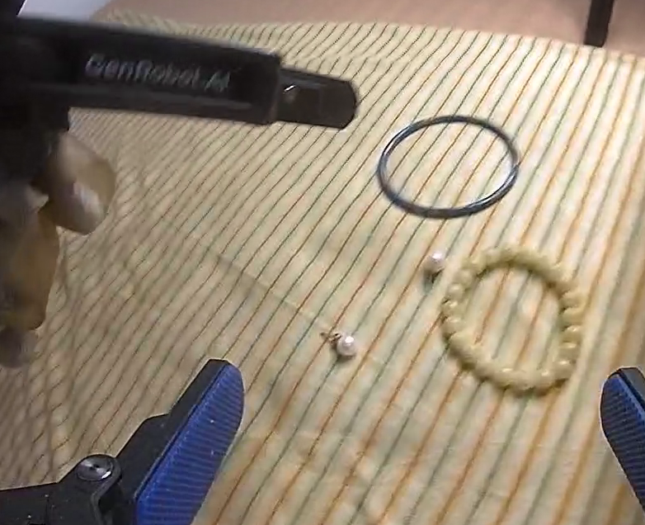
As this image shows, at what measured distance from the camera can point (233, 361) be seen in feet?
0.713

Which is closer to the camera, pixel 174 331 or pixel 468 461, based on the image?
pixel 468 461

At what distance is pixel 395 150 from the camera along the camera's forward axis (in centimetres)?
25.9

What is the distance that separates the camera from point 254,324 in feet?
0.738

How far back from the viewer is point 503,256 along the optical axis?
0.664 ft

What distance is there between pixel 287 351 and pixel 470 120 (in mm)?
154

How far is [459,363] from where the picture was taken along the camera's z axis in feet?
0.616

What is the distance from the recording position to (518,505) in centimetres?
15.2

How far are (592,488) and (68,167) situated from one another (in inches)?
7.77

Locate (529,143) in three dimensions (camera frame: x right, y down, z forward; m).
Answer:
(0.104, -0.061, 0.238)

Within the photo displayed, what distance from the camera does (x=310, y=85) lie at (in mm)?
155

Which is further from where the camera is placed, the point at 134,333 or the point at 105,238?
the point at 105,238

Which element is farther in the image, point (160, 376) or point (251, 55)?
point (160, 376)

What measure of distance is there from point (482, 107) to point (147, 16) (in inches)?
14.65

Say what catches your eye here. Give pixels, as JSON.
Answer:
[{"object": "dark metal bangle", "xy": [448, 166]}, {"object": "pale yellow bead bracelet", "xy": [512, 317]}]

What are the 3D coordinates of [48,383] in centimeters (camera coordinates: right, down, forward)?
(-15.2, 6.7, 24.3)

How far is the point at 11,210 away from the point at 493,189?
0.199 meters

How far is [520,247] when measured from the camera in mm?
202
